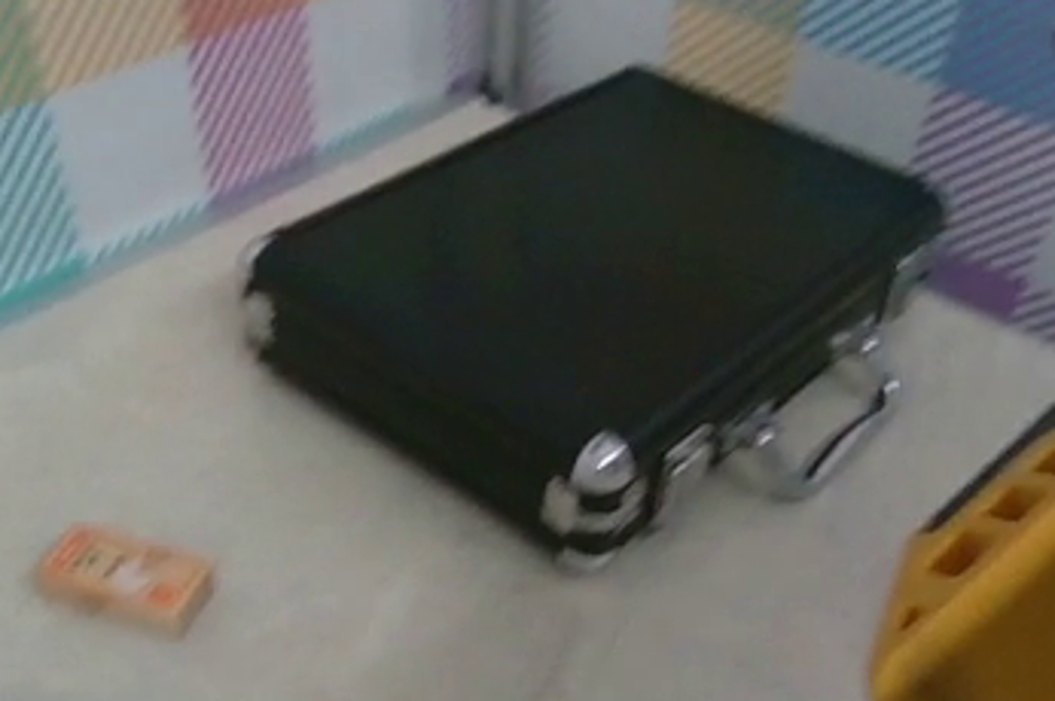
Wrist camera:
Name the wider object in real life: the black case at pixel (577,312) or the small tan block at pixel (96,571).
the black case
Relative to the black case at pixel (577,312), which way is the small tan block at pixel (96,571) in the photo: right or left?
left
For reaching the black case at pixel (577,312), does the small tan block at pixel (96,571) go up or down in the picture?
up
